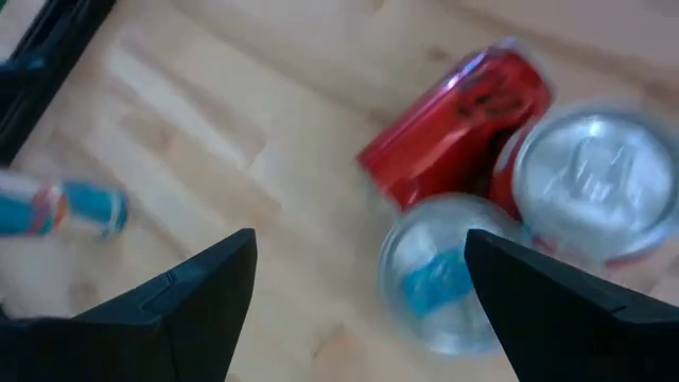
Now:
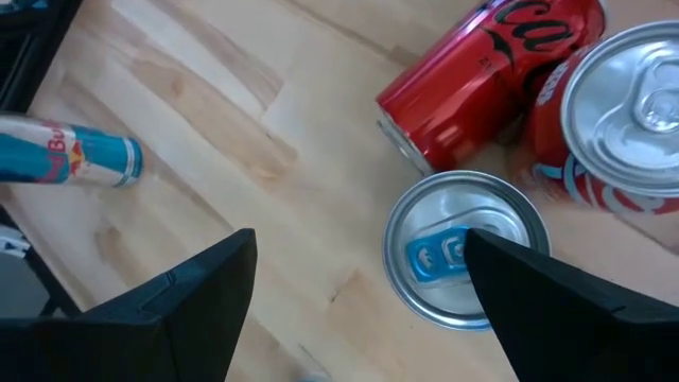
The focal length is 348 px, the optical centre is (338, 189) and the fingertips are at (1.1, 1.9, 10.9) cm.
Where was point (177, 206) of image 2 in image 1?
[160, 259]
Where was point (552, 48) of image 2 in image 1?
[509, 115]
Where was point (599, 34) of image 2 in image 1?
[547, 106]
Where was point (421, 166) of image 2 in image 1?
[398, 217]
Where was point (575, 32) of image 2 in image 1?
[528, 102]
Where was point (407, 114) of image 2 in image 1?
[385, 170]
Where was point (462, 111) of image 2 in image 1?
[433, 168]
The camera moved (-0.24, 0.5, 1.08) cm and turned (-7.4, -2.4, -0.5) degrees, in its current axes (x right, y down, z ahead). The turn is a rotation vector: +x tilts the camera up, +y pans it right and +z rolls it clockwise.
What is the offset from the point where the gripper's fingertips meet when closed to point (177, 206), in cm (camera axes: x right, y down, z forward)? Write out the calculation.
In image 1: (160, 259)
Lens distortion: small
Corrected for the turn = (160, 259) rotated by (7.4, 2.4, 0.5) degrees = (180, 211)
Shift in y = 211 - 206 = 5 px, too small to triangulate
Depth: about 32.4 cm
Right of the camera = (x - centre x) * depth / focal length = (177 - 338) * 32.4 / 348 = -15.0 cm
Down from the camera = (y - centre y) * depth / focal length = (206 - 189) * 32.4 / 348 = 1.6 cm
Offset = (right, down, depth) - fingertips = (-15.0, 1.6, 32.4) - (1.1, 1.9, 10.9) = (-16.1, -0.3, 21.5) cm
Between the fingers? no
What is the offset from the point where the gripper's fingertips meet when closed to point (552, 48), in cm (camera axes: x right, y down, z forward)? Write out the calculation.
In image 1: (509, 115)
Lens distortion: small
Corrected for the turn = (509, 115) rotated by (7.4, 2.4, 0.5) degrees = (535, 66)
Shift in y = 66 - 48 = 18 px
Pixels from centre = 66 - 189 = -123 px
Depth = (focal length * move down - pixels from centre * move ahead) / shift = (348 * 0.5 - (-123) * 1.08) / 18 = (174 - (-132.84)) / 18 = 306.84 / 18 = 17.0 cm
Right of the camera = (x - centre x) * depth / focal length = (552 - 338) * 17.0 / 348 = 10.5 cm
Down from the camera = (y - centre y) * depth / focal length = (48 - 189) * 17.0 / 348 = -6.9 cm
Offset = (right, down, depth) - fingertips = (10.5, -6.9, 17.0) - (1.1, 1.9, 10.9) = (9.4, -8.8, 6.1) cm
Between the fingers? no
